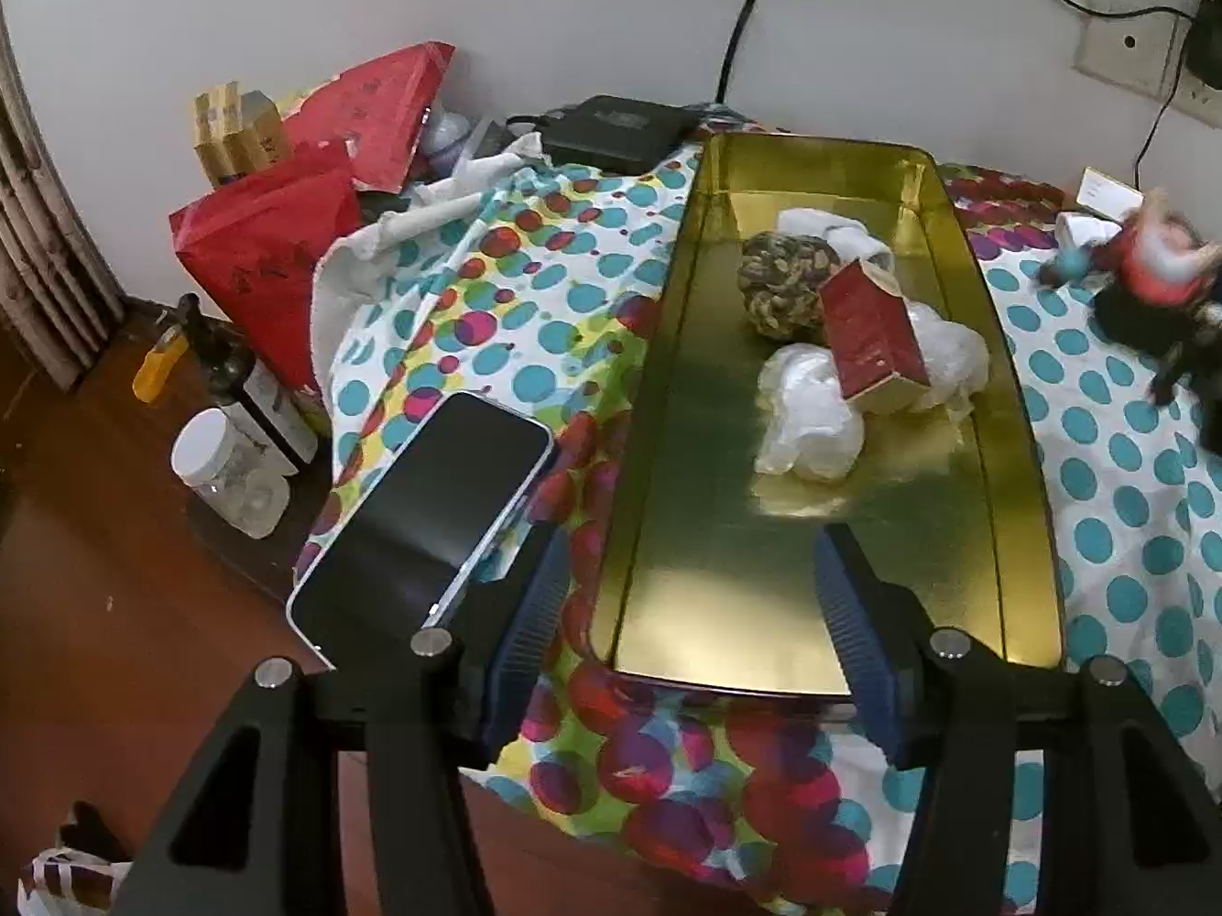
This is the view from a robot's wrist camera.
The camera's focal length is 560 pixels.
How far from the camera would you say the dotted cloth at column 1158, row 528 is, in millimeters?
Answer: 210mm
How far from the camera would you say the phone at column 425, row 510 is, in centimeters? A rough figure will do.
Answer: 23cm
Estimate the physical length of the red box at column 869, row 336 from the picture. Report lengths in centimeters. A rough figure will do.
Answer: 7cm
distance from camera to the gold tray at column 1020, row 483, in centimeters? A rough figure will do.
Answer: 20cm
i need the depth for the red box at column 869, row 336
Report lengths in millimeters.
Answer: 226mm
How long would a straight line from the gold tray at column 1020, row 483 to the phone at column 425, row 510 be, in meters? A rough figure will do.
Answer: 0.26m
